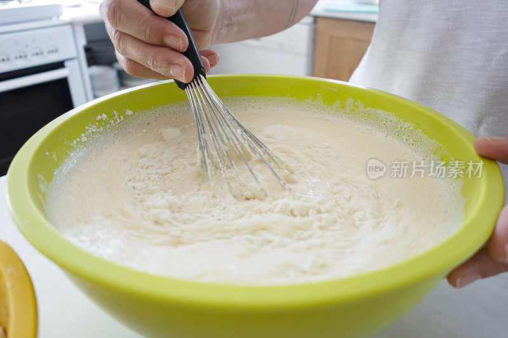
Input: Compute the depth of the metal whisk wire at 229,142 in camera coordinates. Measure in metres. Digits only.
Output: 0.414
